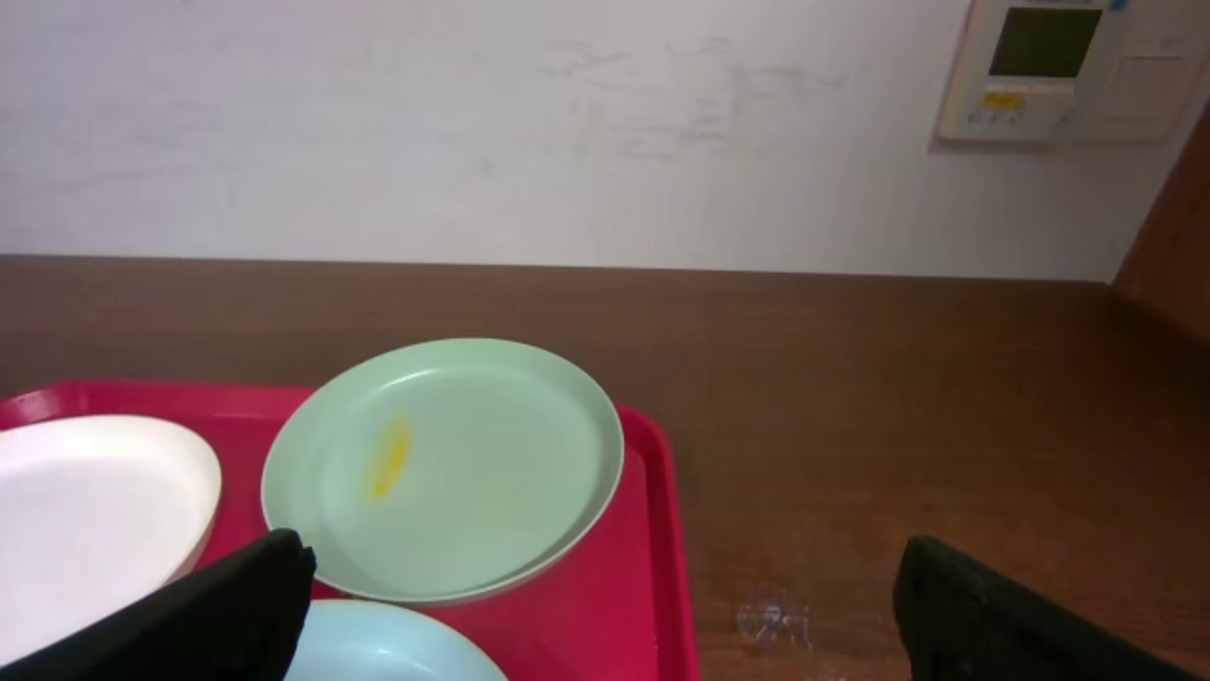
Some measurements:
Input: Would a gripper nudging the white plate at pixel (110,479) straight to the image's vertical midline push it left or right?
Options: right | left
Output: right
Input: If the camera had to face away from the white plate at pixel (110,479), which way would it rotate, left or right?
Options: right | left
Output: right
